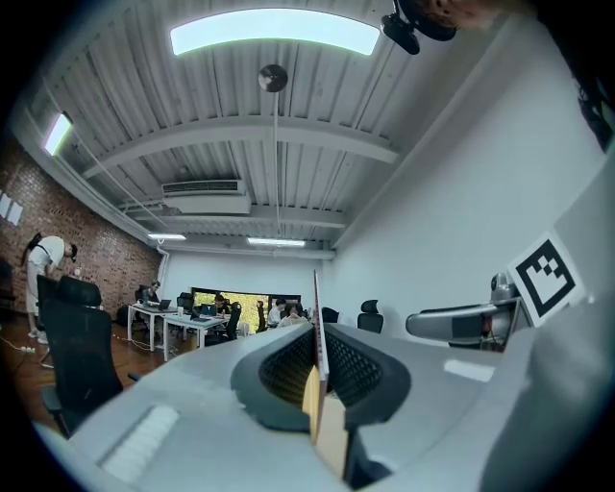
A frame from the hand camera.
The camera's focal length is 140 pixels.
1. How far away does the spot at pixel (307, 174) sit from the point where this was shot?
Approximately 1.99 meters.
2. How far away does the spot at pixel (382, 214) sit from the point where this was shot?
Approximately 1.84 meters.
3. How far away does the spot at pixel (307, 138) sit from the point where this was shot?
Approximately 1.18 meters.
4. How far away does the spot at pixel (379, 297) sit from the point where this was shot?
Approximately 1.83 meters.
